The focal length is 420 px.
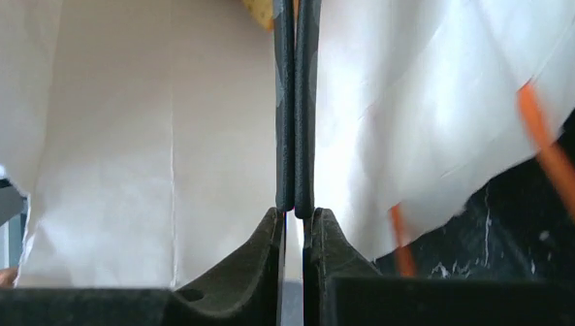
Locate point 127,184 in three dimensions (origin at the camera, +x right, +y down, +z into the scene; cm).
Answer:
(-6.7, 0.9, 18.2)

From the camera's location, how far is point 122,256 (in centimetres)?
17.5

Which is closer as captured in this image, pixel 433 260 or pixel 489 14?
pixel 489 14

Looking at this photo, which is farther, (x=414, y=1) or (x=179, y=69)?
(x=179, y=69)

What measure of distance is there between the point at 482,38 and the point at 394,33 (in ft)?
0.157

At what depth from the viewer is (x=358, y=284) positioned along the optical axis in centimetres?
3.4

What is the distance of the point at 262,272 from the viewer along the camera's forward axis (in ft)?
0.283

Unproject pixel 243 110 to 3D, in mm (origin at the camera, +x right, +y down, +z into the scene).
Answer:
(-20, -25, 205)

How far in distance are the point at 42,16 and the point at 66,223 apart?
83mm

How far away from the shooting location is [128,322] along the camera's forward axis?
0.108ft

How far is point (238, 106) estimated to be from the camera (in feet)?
0.671

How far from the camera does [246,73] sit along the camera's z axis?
209 millimetres

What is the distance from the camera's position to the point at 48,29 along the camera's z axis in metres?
0.178

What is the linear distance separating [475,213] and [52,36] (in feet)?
0.600

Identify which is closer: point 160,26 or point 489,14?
point 489,14

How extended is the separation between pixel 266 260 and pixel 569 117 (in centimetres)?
9.0

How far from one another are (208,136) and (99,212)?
56 mm

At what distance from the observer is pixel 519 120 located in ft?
0.408

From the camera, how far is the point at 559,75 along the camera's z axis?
109 mm

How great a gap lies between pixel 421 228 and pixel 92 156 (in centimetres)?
14.6

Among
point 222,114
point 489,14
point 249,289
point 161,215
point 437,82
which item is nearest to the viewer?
point 249,289

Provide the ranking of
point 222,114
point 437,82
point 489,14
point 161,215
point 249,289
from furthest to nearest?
point 222,114 > point 161,215 > point 437,82 > point 489,14 > point 249,289

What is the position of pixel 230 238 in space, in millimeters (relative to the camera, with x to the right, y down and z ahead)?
(-24, 32, 184)
